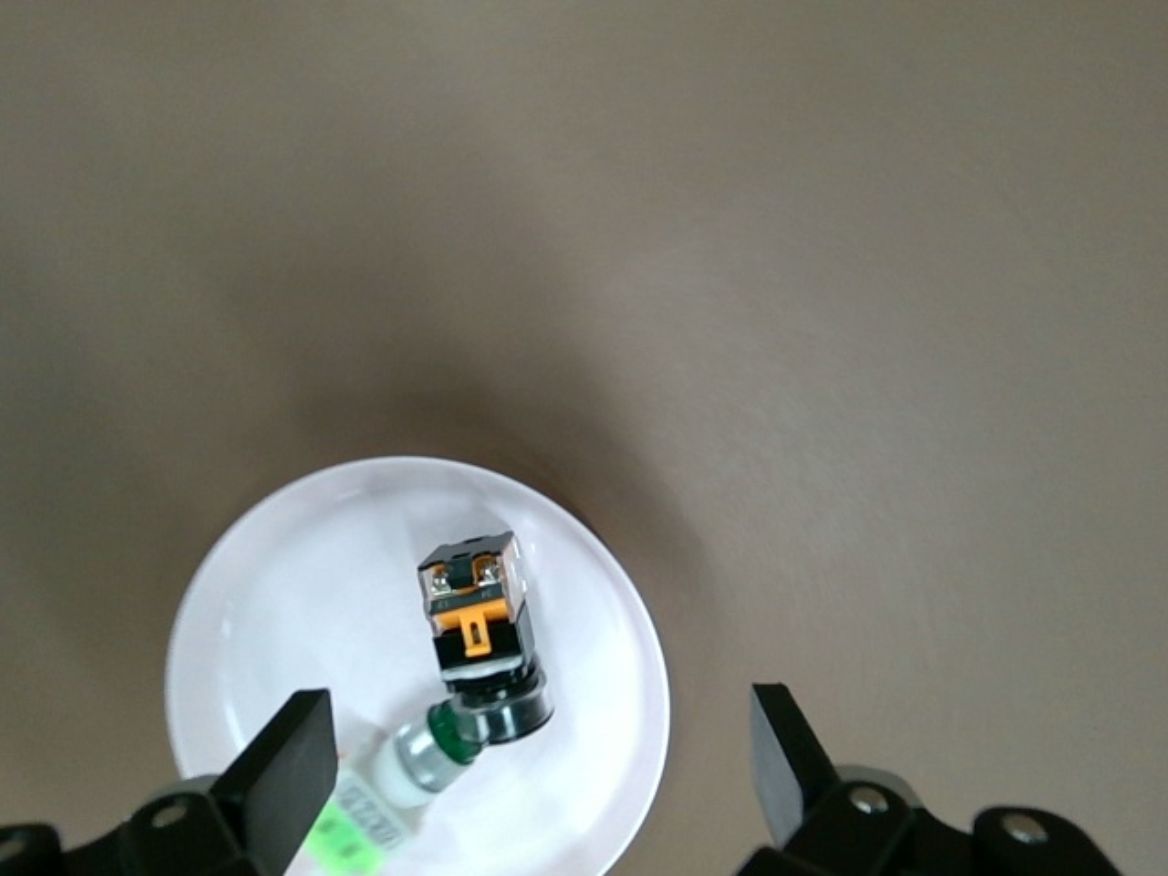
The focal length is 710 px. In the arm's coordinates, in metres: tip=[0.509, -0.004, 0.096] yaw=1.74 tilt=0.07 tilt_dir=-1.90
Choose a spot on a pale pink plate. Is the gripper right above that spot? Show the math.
Pale pink plate: at (256, 604)
Going straight down, the gripper lands at: (571, 582)
Offset right in the image ≈ -0.119 m
Offset up in the image ≈ -0.009 m
Image right, in the arm's axes = (cos(yaw), sin(yaw)) = (cos(1.74), sin(1.74)) = (-0.168, 0.986)
Image up, in the arm's axes = (-sin(yaw), cos(yaw)) = (-0.986, -0.168)
Move = offset right × image right + offset up × image up = -0.119 × (-0.168, 0.986) + (-0.009) × (-0.986, -0.168) = (0.029, -0.116) m
New position = tip + move = (0.509, -0.004) + (0.029, -0.116) = (0.538, -0.120) m
Length of the move = √(0.029² + (-0.116)²) = 0.120 m
Lined up (within 0.02 m)? 0.120 ≥ 0.02, so no
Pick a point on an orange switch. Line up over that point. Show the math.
Orange switch: at (477, 619)
Going straight down, the gripper lands at: (571, 582)
Offset right in the image ≈ -0.029 m
Offset up in the image ≈ -0.003 m
Image right, in the arm's axes = (cos(yaw), sin(yaw)) = (cos(1.74), sin(1.74)) = (-0.168, 0.986)
Image up, in the arm's axes = (-sin(yaw), cos(yaw)) = (-0.986, -0.168)
Move = offset right × image right + offset up × image up = -0.029 × (-0.168, 0.986) + (-0.003) × (-0.986, -0.168) = (0.008, -0.028) m
New position = tip + move = (0.509, -0.004) + (0.008, -0.028) = (0.517, -0.032) m
Length of the move = √(0.008² + (-0.028)²) = 0.029 m
Lined up already (within 0.02 m)? 0.029 ≥ 0.02, so no
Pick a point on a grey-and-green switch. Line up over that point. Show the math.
Grey-and-green switch: at (395, 783)
Going straight down, the gripper lands at: (571, 582)
Offset right in the image ≈ -0.062 m
Offset up in the image ≈ -0.066 m
Image right, in the arm's axes = (cos(yaw), sin(yaw)) = (cos(1.74), sin(1.74)) = (-0.168, 0.986)
Image up, in the arm's axes = (-sin(yaw), cos(yaw)) = (-0.986, -0.168)
Move = offset right × image right + offset up × image up = -0.062 × (-0.168, 0.986) + (-0.066) × (-0.986, -0.168) = (0.075, -0.050) m
New position = tip + move = (0.509, -0.004) + (0.075, -0.050) = (0.584, -0.054) m
Length of the move = √(0.075² + (-0.050)²) = 0.090 m
Lined up already (within 0.02 m)? 0.090 ≥ 0.02, so no
